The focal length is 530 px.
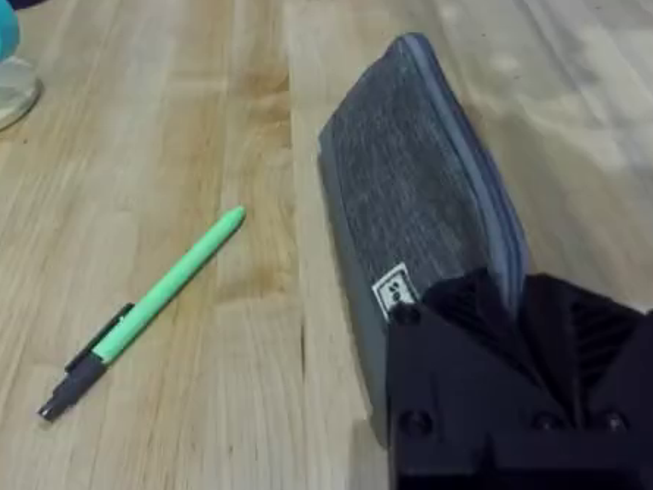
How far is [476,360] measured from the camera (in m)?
0.119

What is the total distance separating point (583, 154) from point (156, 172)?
0.288 m

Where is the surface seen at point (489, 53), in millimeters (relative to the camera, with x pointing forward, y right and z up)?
(438, 137, 161)

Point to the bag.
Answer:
(417, 194)

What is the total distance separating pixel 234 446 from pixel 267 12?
0.380 metres

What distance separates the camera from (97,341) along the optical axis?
0.274 meters

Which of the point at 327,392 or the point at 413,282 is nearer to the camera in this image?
the point at 413,282

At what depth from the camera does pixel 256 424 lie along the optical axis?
25.0cm

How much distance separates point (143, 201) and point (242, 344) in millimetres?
122

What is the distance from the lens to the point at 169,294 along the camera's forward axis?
29.1 cm

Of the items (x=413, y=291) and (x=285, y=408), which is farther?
(x=285, y=408)

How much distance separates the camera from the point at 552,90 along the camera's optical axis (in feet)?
1.327

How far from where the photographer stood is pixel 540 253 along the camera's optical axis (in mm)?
306

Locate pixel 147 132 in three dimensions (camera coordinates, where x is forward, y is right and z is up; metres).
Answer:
(0.382, -0.122, 0.077)

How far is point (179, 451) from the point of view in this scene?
24.5cm

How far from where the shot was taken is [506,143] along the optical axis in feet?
1.205

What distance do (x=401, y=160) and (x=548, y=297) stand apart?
10.4cm

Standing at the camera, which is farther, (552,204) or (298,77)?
(298,77)
